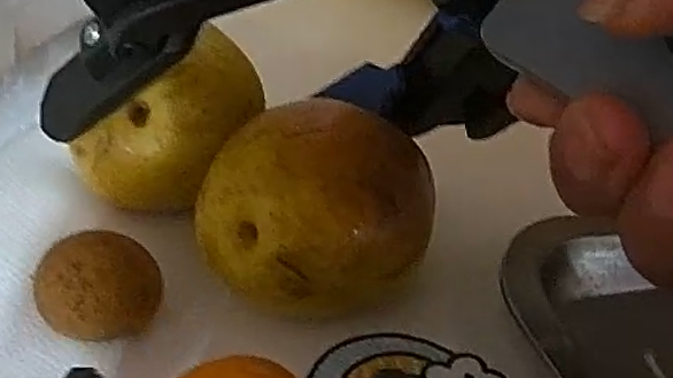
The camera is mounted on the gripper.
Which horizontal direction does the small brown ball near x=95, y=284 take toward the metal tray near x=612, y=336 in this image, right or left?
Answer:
right
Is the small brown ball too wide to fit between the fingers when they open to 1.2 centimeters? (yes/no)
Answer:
yes
